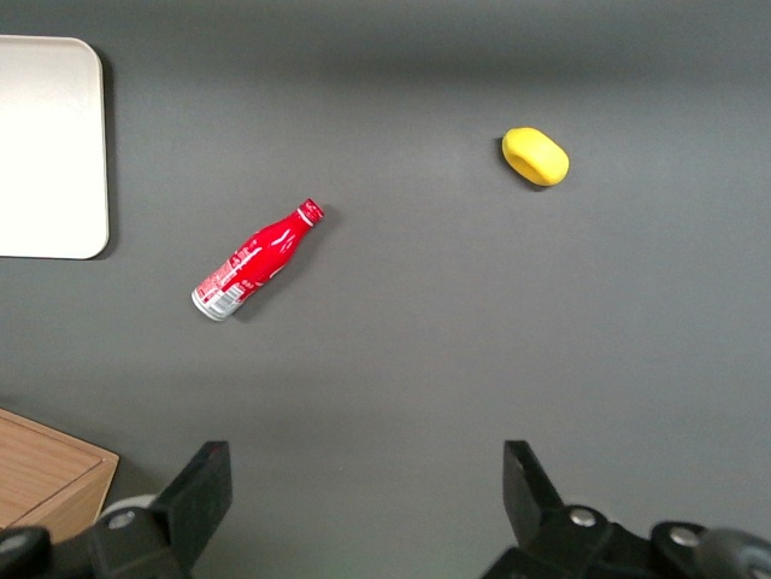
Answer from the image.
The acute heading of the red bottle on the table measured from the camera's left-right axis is 41 degrees.
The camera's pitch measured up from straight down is 6 degrees.
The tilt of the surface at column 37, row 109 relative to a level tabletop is 0 degrees.
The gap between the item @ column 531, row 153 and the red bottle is 0.23 metres.
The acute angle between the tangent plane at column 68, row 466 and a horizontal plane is 80 degrees.
